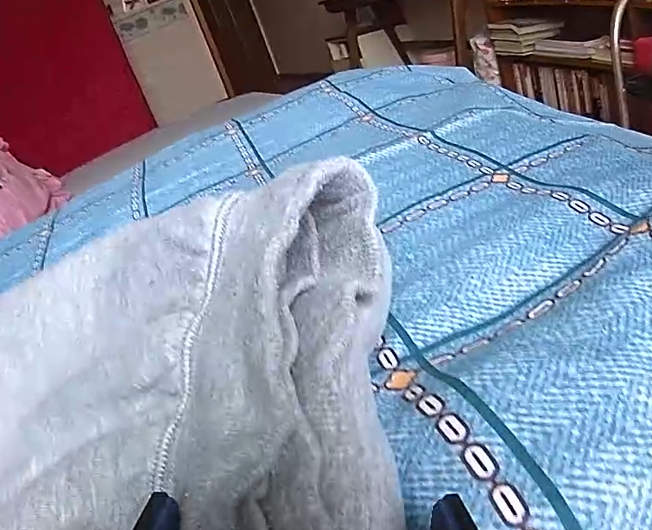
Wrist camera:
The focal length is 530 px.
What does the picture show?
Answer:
It shows a grey garment on a bed with a blue patterned cover, with bookshelves in the background.
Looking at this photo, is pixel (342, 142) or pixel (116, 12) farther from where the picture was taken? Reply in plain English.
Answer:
My answer is pixel (116, 12).
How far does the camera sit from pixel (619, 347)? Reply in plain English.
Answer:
5.5 inches from the camera.
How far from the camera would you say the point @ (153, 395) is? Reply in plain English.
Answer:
I'd say 5.8 inches.
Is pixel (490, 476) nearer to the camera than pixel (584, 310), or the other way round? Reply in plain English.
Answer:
Looks like pixel (490, 476).
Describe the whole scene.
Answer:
A light grey piece of clothing lies on a blue bedspread patterned with chain-like lines and dark teal stripes. Two dark gripper tips show at the bottom edge. Behind the bed are a red surface on the left and shelves of books on the right.
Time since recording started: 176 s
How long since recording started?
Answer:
176 seconds
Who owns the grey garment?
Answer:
I can't tell from the photo who owns it.
